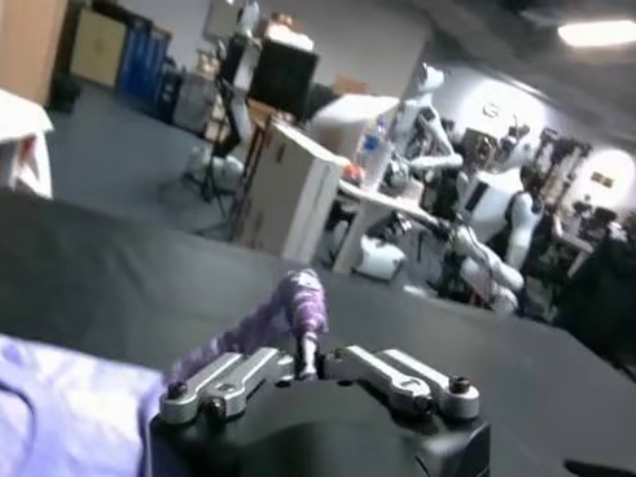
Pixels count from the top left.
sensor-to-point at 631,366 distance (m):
3.05
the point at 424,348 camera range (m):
0.58
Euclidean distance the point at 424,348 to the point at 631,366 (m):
3.26
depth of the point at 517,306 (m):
2.44
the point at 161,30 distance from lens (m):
6.74
